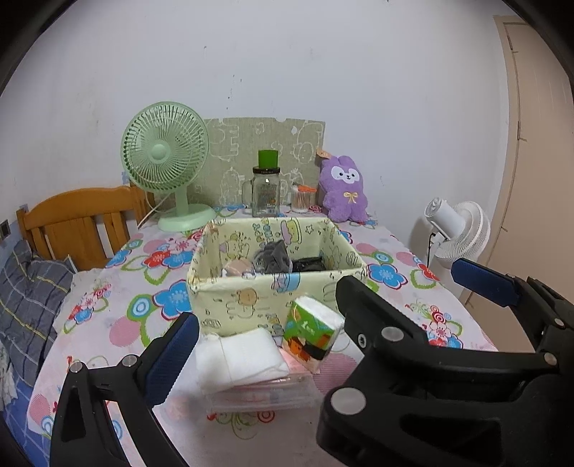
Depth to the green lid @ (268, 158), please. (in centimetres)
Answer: 52.2 cm
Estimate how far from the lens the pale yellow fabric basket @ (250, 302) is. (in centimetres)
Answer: 22.0 cm
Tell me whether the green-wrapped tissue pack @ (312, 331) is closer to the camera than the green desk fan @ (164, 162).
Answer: yes
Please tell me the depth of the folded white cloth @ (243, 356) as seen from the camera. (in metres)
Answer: 0.200 m
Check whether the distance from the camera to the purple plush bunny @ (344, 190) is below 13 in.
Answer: no
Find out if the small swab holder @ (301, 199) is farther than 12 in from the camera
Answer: yes
